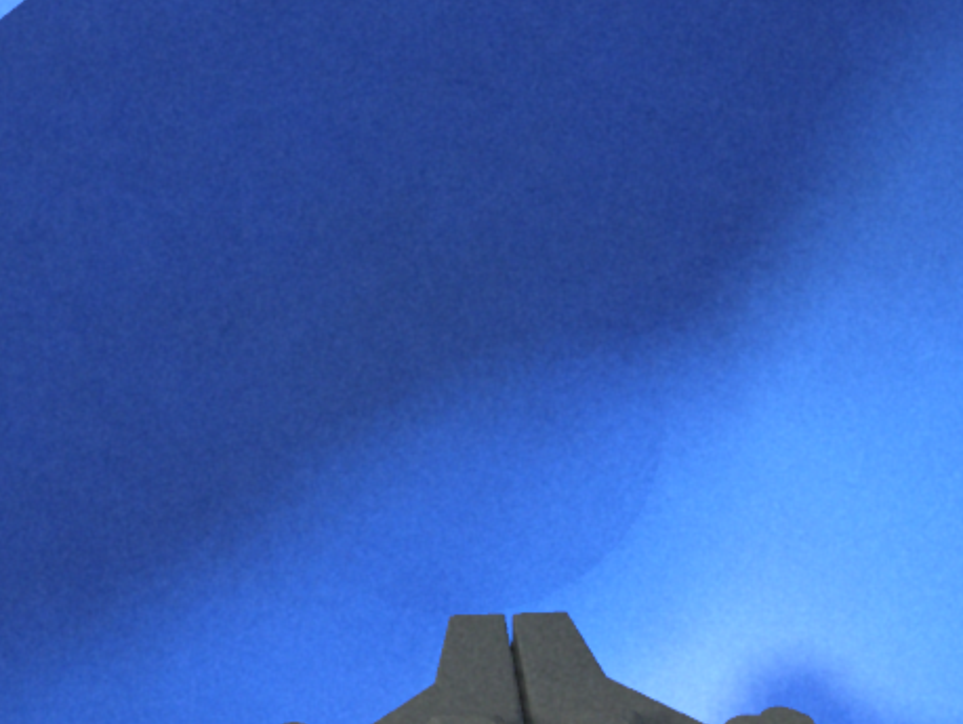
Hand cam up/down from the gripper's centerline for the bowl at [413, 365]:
Up.
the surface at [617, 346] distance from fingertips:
5 cm.
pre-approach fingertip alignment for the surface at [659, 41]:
Right by 2 cm, then up by 6 cm.
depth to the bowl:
12 cm.
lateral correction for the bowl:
Left by 1 cm.
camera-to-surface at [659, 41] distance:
9 cm.
